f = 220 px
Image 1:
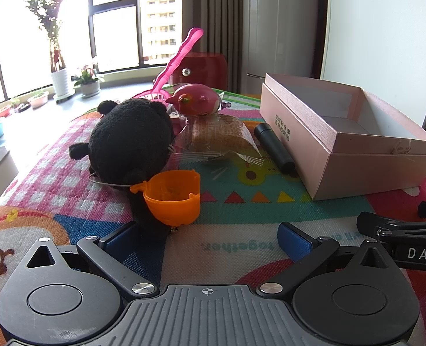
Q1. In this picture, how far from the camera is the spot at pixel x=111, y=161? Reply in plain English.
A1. Somewhere near 15.8 cm.

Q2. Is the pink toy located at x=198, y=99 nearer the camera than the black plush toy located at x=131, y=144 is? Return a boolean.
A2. False

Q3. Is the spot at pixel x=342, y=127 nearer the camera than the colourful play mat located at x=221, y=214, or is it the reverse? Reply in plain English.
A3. It's the colourful play mat located at x=221, y=214.

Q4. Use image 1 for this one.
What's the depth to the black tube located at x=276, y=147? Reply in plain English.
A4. The camera is 22.5 cm from the black tube located at x=276, y=147.

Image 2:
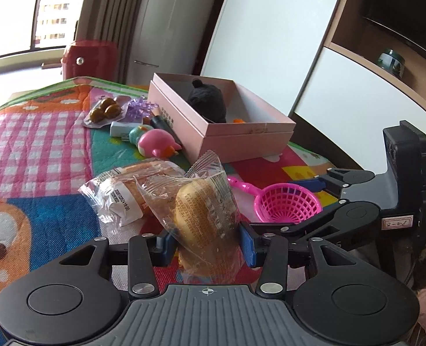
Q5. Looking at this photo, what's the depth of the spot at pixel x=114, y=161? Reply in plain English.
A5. It's about 25.8 cm away.

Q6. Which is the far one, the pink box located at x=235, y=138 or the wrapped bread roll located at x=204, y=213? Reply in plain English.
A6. The pink box is more distant.

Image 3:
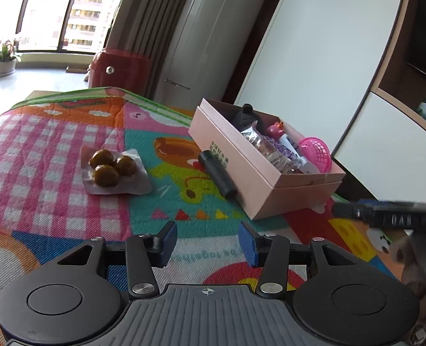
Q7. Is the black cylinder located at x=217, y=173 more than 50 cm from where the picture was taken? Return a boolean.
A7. False

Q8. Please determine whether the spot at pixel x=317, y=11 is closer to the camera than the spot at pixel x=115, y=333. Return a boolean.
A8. False

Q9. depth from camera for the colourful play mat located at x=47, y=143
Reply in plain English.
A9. Its depth is about 21.0 cm.

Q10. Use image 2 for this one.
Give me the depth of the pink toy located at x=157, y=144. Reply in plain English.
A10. The depth is 26.4 cm.

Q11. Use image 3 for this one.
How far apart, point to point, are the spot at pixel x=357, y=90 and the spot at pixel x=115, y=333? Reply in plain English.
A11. Just about 58.5 cm.

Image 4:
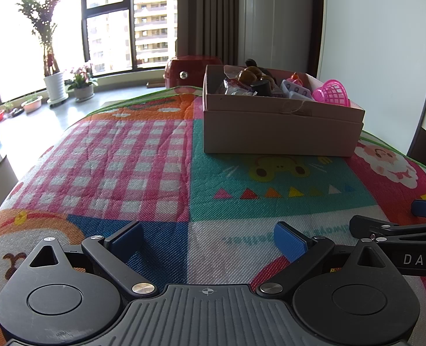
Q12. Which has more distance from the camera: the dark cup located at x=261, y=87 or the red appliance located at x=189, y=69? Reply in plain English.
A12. The red appliance is more distant.

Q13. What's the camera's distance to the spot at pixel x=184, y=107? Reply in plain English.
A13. Looks like 37.1 cm.

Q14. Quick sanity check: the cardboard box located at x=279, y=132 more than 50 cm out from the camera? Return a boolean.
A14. False

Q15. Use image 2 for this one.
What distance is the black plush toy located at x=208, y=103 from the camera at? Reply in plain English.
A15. I'd estimate 35.1 cm.

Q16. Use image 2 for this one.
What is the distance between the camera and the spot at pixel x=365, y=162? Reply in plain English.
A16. It's 40.6 cm away.

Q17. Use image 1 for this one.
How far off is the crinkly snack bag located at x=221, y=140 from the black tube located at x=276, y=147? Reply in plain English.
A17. approx 6.4 cm

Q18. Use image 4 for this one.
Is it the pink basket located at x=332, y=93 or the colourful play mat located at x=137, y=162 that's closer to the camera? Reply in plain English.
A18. That's the colourful play mat.

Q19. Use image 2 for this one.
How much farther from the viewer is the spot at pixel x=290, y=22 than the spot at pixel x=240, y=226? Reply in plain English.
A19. Roughly 33.1 cm farther from the camera.

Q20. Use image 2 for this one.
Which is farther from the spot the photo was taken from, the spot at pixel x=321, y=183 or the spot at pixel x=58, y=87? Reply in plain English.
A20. The spot at pixel x=58, y=87, by depth.

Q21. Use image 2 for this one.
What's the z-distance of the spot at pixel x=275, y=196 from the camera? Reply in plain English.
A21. It's about 24.6 cm away.

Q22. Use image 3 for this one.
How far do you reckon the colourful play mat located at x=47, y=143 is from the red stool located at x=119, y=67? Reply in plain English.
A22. It's about 64.0 cm.

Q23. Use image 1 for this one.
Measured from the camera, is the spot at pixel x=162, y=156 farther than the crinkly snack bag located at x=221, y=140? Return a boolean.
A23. False

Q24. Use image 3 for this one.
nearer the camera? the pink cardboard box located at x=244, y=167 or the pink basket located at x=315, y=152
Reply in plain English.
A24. Pretty sure it's the pink cardboard box.

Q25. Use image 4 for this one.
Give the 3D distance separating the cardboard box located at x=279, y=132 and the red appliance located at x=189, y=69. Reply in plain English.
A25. Around 68.5 cm.

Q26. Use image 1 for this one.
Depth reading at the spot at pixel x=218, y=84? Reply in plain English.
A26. Close to 86.5 cm.

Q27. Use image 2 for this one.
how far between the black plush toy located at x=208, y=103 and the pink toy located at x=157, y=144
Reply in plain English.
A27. The distance is about 13.2 cm.

